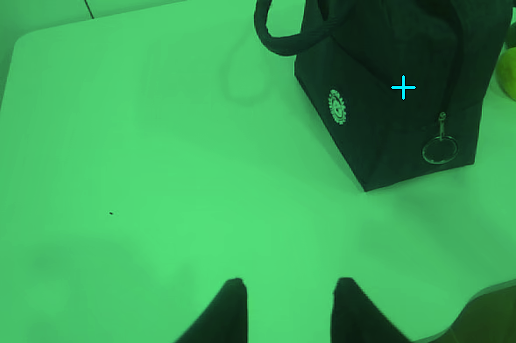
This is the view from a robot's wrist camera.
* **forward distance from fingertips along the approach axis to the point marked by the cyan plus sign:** 248 mm
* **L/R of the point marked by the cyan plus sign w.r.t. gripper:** right
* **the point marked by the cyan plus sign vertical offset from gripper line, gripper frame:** up: 30 mm
